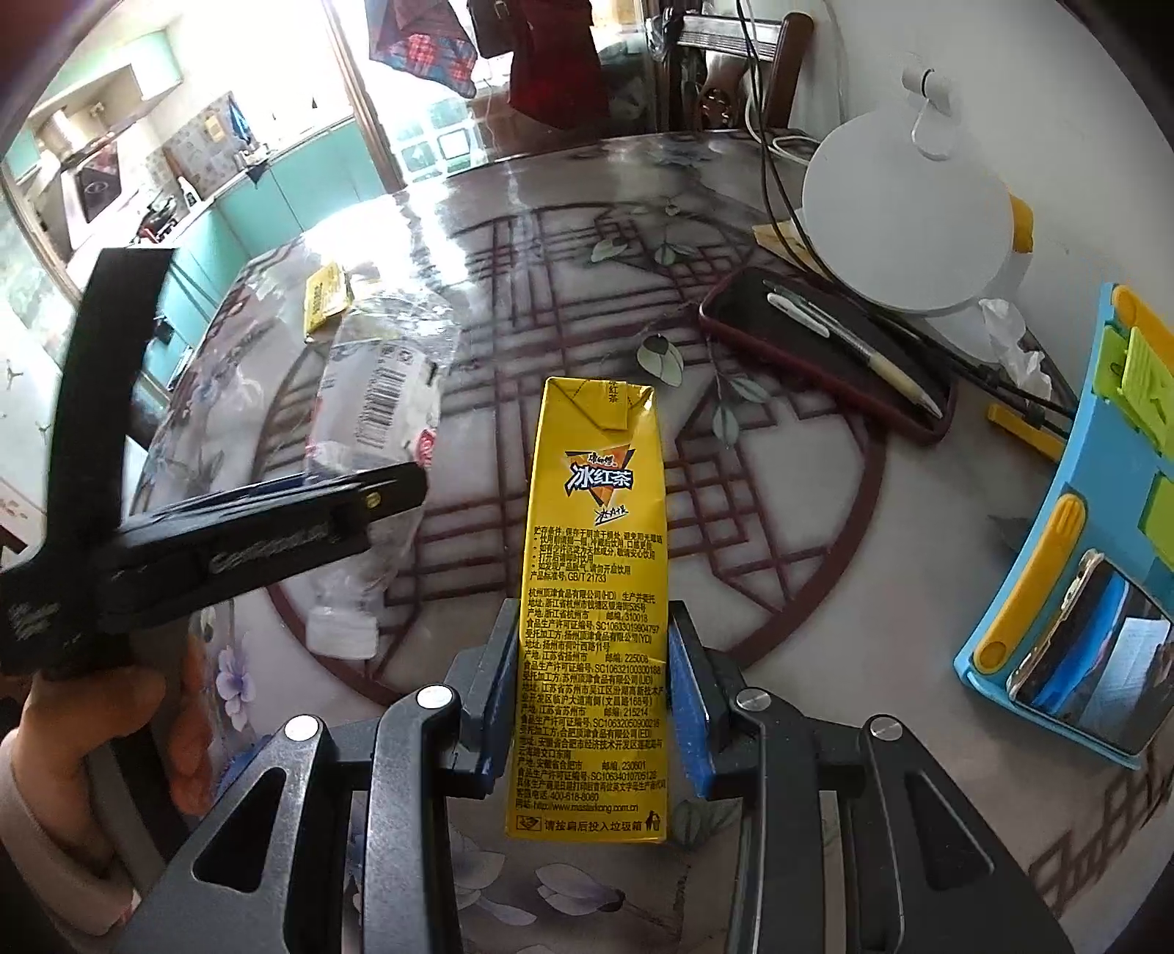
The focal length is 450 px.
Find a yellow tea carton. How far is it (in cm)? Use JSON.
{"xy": [596, 602], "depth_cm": 10.8}
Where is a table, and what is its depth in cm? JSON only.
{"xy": [808, 514], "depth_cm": 20.0}
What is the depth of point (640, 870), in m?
0.14
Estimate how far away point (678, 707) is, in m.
0.09
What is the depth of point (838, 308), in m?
0.24
